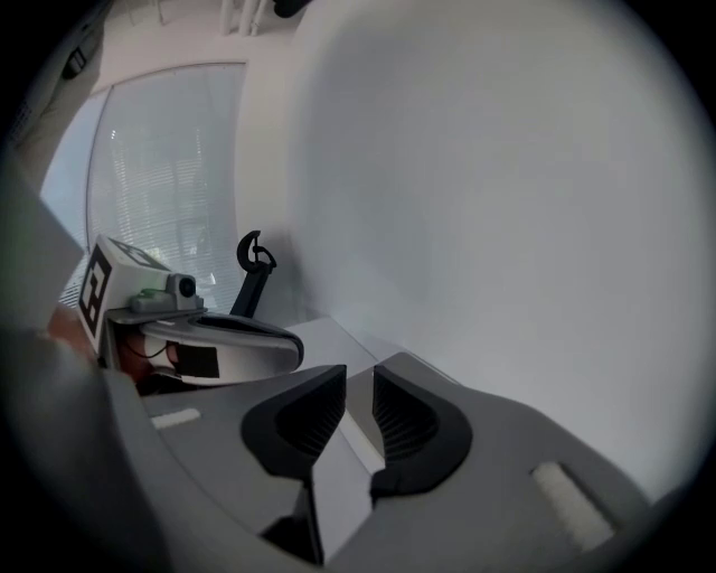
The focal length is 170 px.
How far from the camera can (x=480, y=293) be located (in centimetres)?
14.8

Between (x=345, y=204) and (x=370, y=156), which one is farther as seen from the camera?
(x=345, y=204)

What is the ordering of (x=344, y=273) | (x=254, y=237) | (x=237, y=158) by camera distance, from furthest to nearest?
(x=237, y=158)
(x=254, y=237)
(x=344, y=273)

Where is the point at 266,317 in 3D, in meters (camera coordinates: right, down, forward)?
(-0.574, 0.207, 0.966)

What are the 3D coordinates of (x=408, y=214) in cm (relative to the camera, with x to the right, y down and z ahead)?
(6.4, -9.0, 20.5)

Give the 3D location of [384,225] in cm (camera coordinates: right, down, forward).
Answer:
(3.8, -8.9, 24.8)

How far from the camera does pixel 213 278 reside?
2.695ft

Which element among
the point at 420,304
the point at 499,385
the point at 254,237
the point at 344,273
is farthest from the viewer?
the point at 254,237

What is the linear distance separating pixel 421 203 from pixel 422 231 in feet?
0.111

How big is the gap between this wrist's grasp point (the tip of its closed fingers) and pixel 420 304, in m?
0.147

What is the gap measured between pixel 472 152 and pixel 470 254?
0.101m

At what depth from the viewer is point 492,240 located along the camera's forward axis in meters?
0.128

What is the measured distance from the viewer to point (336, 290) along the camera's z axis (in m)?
0.454

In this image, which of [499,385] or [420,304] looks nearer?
[499,385]

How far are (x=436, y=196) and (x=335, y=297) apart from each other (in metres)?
0.364

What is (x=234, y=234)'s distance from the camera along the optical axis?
0.837 metres

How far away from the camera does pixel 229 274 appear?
0.875m

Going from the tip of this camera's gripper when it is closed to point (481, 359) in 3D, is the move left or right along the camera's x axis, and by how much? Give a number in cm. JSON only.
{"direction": "right", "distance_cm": 14.3}

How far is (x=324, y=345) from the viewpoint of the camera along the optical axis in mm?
388

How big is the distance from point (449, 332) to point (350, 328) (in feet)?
0.889

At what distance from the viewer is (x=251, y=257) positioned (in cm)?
69.0

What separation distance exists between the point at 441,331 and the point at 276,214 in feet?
3.516

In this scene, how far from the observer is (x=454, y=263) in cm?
16.8

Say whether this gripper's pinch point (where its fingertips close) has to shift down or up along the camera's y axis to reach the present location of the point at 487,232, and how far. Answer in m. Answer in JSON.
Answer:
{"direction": "up", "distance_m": 0.101}

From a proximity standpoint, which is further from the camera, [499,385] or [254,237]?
[254,237]

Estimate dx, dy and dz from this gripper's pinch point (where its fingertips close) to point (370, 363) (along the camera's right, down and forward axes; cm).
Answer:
(3.1, 10.8, 21.7)
